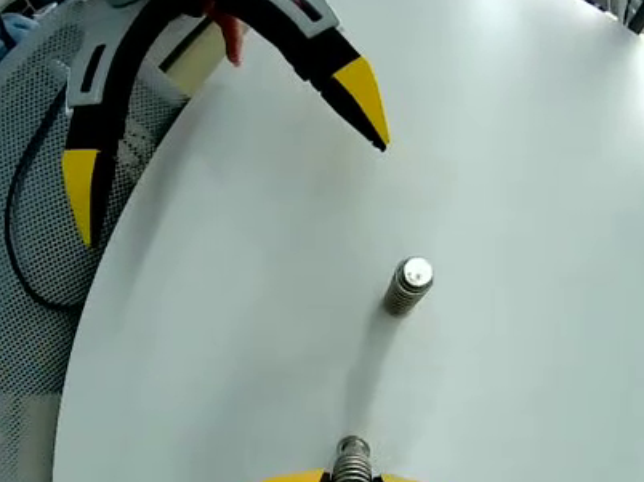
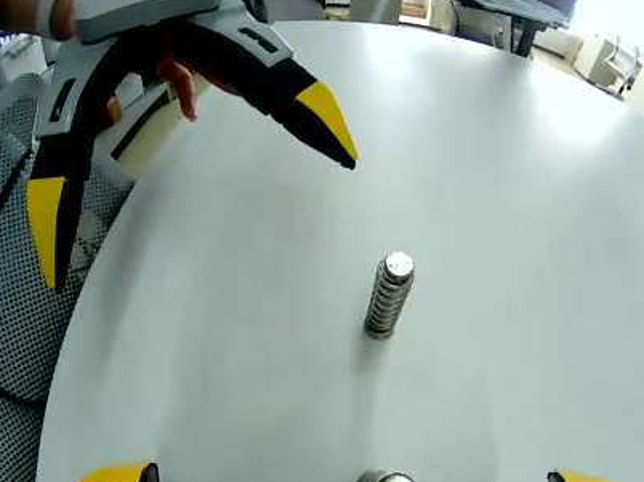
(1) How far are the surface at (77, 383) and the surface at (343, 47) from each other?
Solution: 19.6in
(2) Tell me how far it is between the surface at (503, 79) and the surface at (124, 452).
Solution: 23.1in
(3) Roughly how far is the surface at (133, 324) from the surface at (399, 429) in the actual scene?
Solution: 6.4in
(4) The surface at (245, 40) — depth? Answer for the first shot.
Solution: 11.0in
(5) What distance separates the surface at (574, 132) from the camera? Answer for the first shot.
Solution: 8.5in
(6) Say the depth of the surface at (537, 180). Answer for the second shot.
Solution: 10.3in
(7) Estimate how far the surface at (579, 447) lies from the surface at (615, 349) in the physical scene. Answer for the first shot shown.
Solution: 2.7in
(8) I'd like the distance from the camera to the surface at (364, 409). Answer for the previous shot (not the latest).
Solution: 6.2in
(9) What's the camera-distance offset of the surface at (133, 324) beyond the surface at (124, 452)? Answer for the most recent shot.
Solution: 1.9in
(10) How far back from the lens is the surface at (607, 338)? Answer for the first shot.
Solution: 6.1in
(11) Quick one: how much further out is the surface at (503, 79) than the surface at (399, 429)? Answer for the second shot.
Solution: 10.8in
